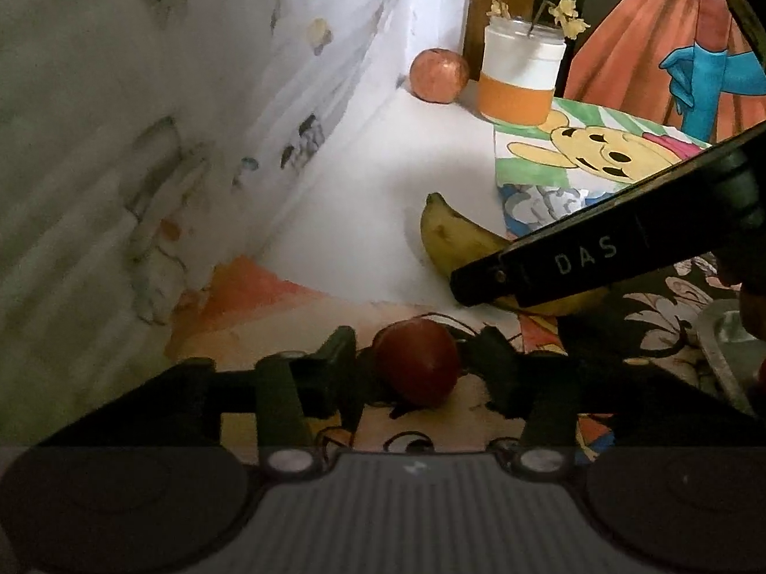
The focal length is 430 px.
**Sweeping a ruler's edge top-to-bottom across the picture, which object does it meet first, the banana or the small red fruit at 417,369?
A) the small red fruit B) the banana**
B

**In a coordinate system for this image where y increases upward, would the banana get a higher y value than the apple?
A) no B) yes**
A

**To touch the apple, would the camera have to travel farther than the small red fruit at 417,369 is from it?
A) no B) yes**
B

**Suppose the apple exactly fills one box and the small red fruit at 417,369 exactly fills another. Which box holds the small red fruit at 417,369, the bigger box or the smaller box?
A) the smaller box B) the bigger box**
A

